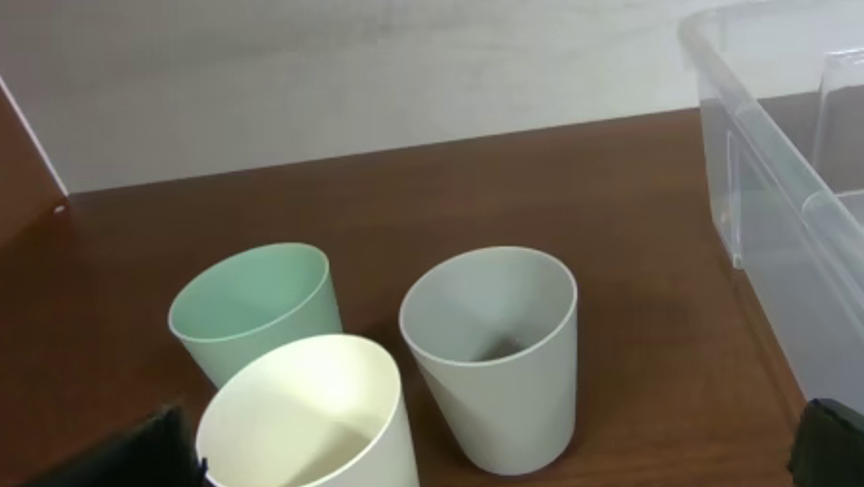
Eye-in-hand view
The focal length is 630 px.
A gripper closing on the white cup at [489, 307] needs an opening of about 64 mm.
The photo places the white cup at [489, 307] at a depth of 310 mm.
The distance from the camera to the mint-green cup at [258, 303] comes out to 345 mm.
